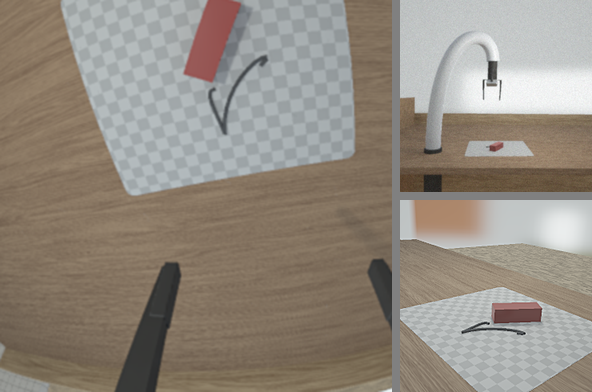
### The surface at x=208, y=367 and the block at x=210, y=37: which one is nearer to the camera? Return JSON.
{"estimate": "block at x=210, y=37"}

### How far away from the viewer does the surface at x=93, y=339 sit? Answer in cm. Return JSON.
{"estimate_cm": 73.3}

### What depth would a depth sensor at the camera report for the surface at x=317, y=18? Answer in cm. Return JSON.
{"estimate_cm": 26.0}

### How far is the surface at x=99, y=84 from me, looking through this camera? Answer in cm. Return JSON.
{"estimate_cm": 33.9}

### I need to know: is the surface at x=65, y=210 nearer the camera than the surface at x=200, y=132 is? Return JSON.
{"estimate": false}

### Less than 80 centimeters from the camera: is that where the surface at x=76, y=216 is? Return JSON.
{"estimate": true}

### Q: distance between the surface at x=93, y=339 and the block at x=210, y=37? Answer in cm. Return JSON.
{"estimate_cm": 82.2}

